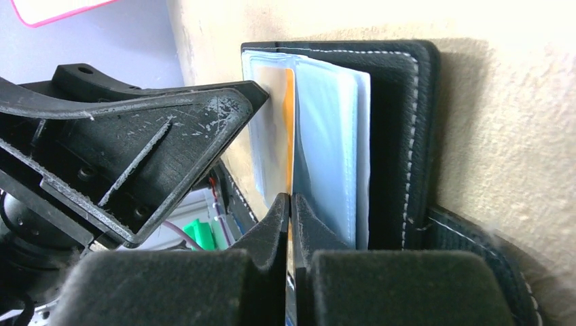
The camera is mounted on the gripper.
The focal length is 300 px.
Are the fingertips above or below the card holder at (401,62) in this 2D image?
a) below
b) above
a

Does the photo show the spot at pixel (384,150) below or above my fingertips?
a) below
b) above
b

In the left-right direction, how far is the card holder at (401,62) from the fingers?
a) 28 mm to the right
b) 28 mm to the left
a

